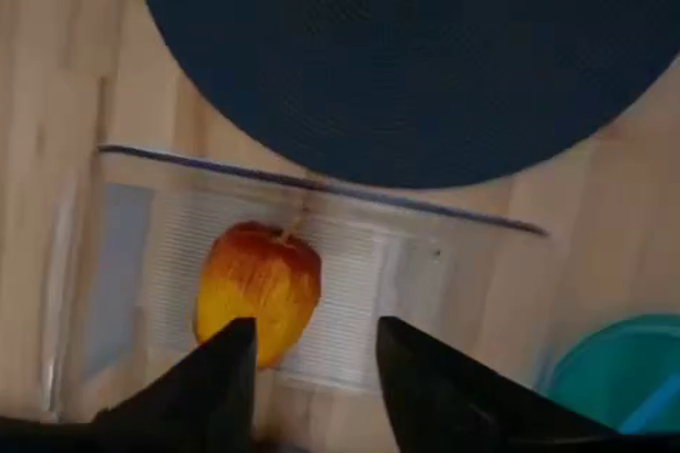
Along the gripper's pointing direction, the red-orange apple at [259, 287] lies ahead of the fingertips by 0.139 m.
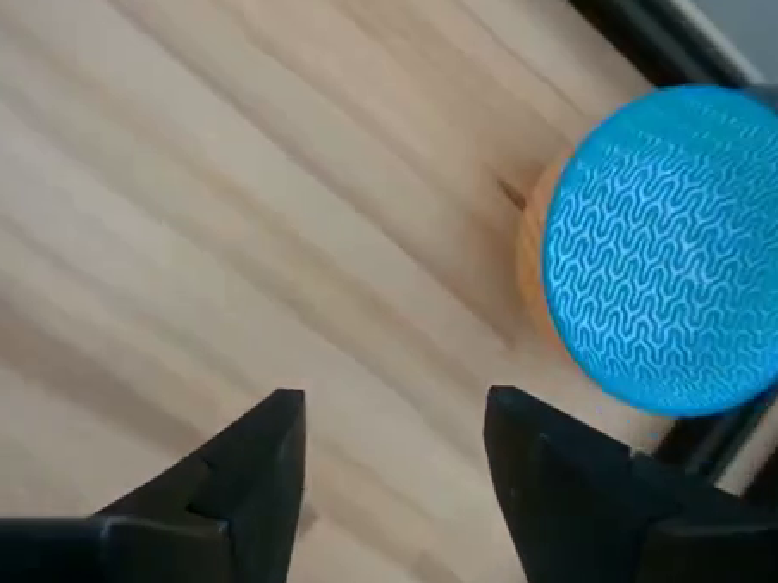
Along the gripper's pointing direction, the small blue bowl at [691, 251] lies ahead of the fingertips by 0.100 m.
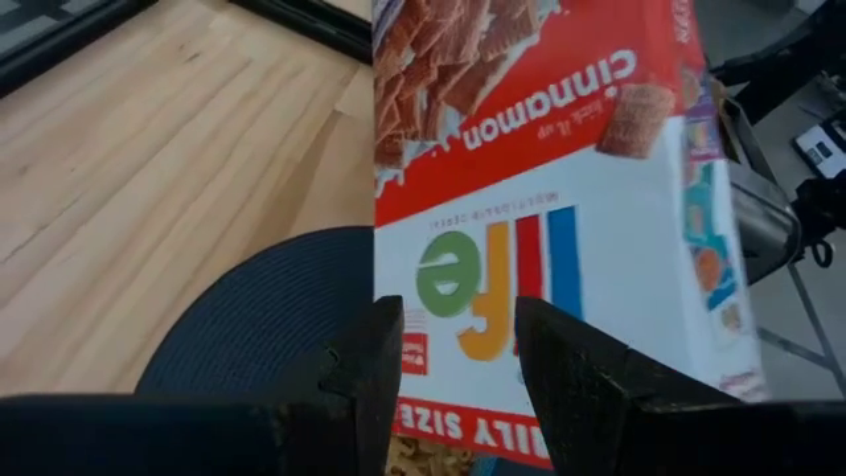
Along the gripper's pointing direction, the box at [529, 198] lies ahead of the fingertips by 0.111 m.
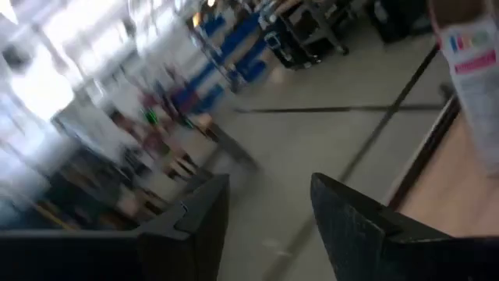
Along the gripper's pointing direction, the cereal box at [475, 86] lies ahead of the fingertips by 0.283 m.
